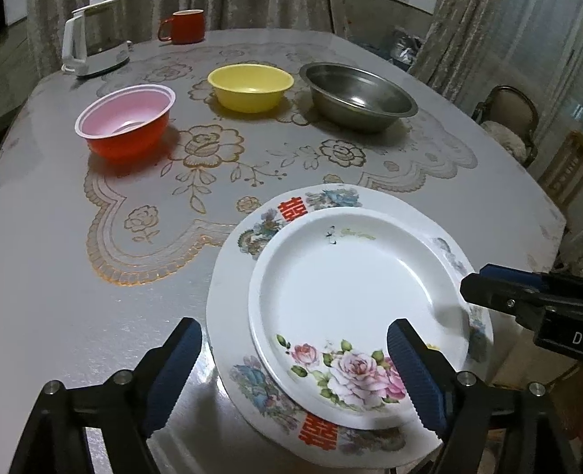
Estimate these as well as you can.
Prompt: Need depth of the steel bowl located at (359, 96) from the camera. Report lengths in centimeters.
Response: 40.6 centimeters

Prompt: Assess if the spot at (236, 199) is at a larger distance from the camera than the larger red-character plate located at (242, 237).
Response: yes

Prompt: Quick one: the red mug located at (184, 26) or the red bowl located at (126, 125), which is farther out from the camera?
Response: the red mug

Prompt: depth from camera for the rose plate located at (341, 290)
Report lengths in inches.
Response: 7.4 inches

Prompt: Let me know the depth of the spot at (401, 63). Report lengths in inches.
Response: 84.8 inches

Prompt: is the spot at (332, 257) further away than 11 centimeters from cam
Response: yes

